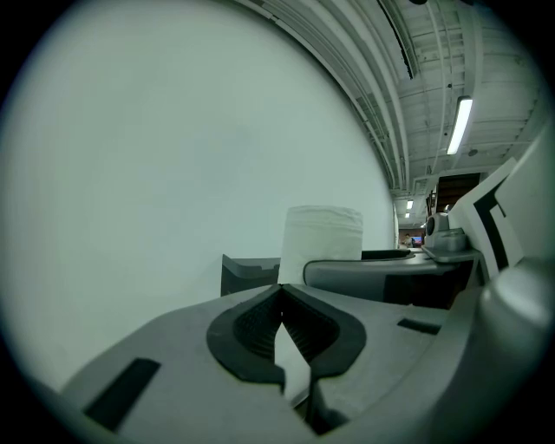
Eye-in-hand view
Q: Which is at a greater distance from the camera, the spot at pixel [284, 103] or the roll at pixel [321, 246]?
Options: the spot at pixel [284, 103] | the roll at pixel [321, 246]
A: the spot at pixel [284, 103]
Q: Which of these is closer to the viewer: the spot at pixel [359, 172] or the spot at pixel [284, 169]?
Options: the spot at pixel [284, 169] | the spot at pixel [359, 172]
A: the spot at pixel [284, 169]
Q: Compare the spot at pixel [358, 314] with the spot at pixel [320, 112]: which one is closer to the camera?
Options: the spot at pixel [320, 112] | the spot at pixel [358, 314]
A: the spot at pixel [358, 314]
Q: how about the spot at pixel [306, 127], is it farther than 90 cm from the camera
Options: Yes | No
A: No
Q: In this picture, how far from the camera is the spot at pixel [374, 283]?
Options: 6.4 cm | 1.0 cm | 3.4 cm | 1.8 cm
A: 6.4 cm
